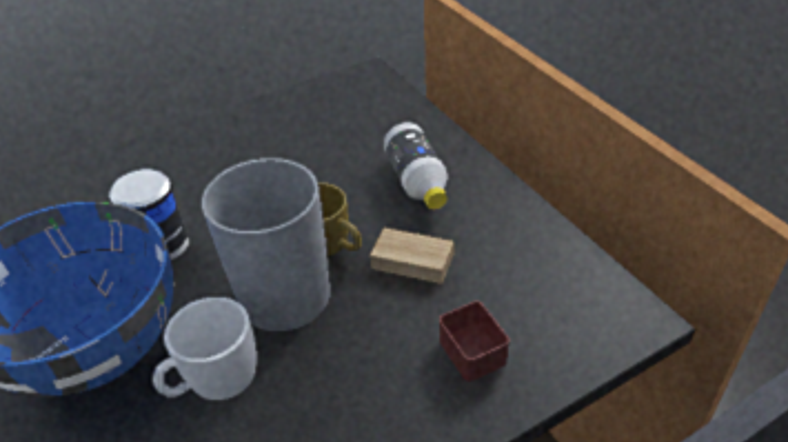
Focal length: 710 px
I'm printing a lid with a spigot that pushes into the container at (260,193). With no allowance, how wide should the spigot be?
roughly 5 in
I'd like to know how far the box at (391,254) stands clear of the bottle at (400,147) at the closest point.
roughly 2 in
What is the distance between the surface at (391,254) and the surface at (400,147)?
roughly 8 in
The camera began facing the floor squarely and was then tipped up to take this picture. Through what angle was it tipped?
roughly 47 deg
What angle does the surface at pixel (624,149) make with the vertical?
roughly 0 deg
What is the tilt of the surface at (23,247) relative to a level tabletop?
roughly 80 deg
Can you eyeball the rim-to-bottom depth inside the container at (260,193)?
roughly 7 in
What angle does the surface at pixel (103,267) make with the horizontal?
roughly 56 deg
